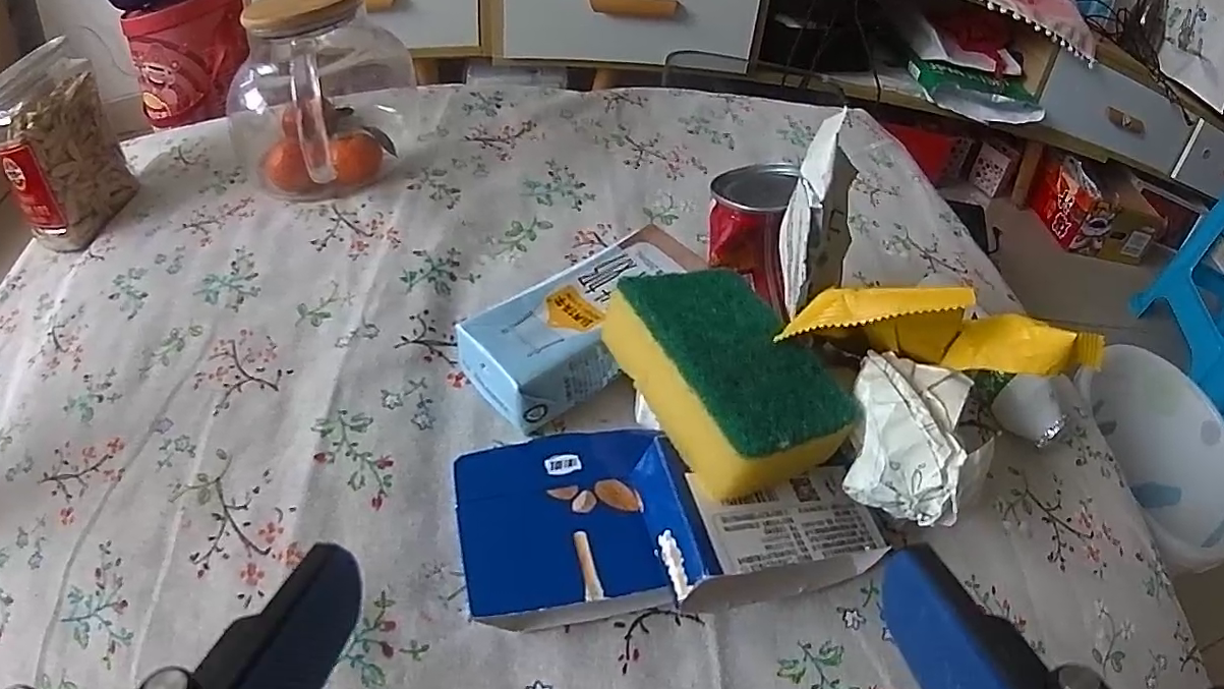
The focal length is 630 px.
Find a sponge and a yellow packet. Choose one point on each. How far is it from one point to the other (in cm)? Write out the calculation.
Sponge: pixel (752, 412), depth ≈ 19.4 cm
Yellow packet: pixel (1011, 344), depth ≈ 18.9 cm
Difference across the image ≈ 9.9 cm
Depth difference = 19.4 - 18.9 = 0.5 cm
Total distance = sqrt(difference across the image^2 + depth difference^2) = sqrt(9.9^2 + 0.5^2) = 9.9 cm
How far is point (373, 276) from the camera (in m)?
0.320
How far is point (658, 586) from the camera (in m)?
0.210
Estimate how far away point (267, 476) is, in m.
0.237
